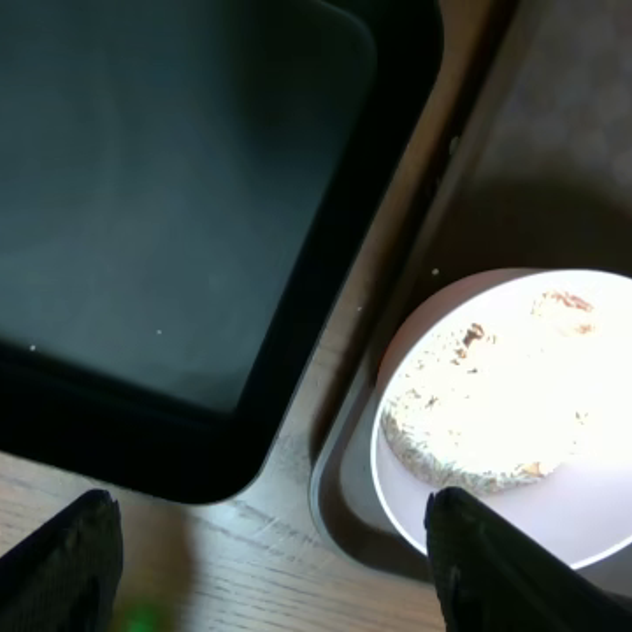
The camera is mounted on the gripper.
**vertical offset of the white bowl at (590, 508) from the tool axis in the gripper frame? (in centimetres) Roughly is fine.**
10 centimetres down

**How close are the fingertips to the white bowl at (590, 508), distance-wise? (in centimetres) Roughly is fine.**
about 19 centimetres

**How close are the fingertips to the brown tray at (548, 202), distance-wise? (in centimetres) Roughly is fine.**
about 18 centimetres

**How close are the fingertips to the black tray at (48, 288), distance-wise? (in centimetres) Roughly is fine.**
about 16 centimetres

